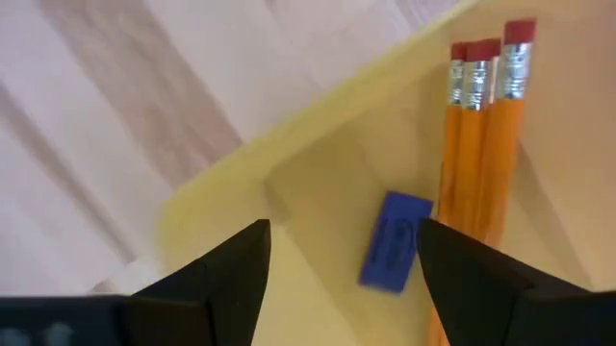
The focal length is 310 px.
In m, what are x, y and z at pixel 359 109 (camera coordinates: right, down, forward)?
(0.019, -0.026, 0.125)

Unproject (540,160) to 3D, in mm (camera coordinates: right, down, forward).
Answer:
(86, -5, 117)

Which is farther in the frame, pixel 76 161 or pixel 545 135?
pixel 76 161

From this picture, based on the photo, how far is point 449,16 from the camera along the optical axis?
11.1 cm

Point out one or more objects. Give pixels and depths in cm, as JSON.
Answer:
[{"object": "yellow bin", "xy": [318, 114], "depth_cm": 12.8}, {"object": "small blue block", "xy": [395, 241], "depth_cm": 13.4}]

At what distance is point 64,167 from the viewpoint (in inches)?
6.22

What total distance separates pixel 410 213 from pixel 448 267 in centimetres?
4.5

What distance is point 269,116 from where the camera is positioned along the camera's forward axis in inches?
5.21

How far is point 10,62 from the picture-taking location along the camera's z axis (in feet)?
0.486

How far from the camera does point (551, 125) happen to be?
11.4 cm

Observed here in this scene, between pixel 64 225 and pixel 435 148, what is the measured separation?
7.57 inches

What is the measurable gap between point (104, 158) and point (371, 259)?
137 millimetres

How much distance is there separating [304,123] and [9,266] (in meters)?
0.199

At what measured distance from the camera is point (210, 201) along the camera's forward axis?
148 millimetres

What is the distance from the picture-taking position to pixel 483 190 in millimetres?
113

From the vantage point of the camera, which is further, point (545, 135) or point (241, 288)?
point (545, 135)

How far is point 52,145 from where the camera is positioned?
0.156m

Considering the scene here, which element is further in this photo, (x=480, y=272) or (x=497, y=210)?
(x=497, y=210)
